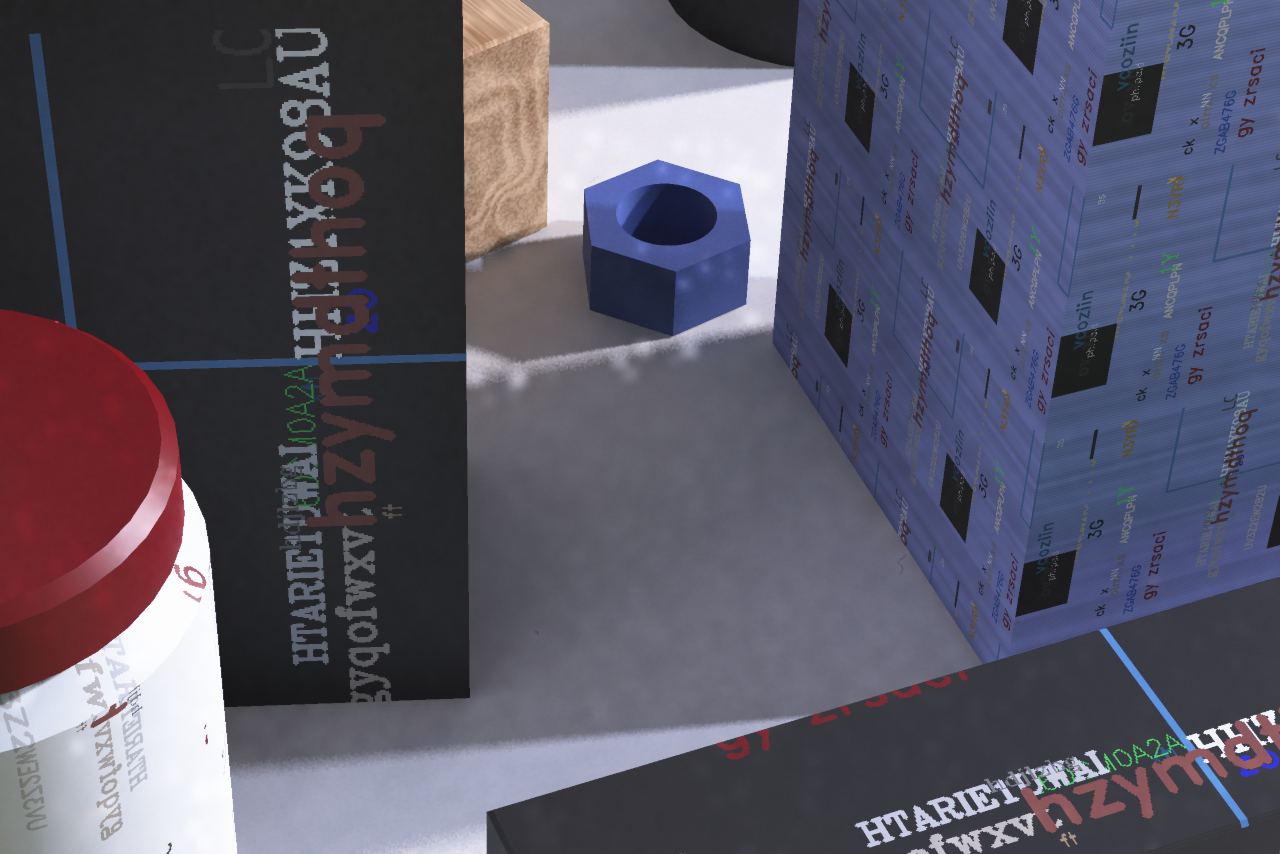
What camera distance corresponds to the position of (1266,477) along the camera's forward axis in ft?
1.695

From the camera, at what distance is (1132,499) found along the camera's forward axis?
0.507m

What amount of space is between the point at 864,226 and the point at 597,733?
0.340 feet

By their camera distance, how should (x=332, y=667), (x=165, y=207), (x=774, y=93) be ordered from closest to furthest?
1. (x=165, y=207)
2. (x=332, y=667)
3. (x=774, y=93)

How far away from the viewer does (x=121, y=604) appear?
363mm

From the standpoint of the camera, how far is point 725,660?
534mm

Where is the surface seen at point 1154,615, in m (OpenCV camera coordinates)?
(0.085, 0.031, 0.491)

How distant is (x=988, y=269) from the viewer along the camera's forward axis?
493 mm

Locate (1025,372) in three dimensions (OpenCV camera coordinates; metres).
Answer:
(0.063, -0.009, 0.489)

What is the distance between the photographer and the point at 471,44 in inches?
22.94

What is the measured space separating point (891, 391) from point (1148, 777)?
0.107 metres

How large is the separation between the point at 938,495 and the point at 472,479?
0.091 m

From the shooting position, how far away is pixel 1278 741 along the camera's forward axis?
0.471 metres

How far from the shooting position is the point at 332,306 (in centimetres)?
46.2

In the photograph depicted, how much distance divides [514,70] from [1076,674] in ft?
0.602

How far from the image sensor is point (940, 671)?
21.00 inches

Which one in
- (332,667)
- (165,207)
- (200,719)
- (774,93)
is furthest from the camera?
(774,93)

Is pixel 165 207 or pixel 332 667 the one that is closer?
pixel 165 207

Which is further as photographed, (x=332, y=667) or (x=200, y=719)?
(x=332, y=667)

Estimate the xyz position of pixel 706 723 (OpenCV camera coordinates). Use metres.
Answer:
(0.012, 0.052, 0.522)

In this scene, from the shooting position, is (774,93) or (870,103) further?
(774,93)

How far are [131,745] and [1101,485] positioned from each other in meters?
0.193
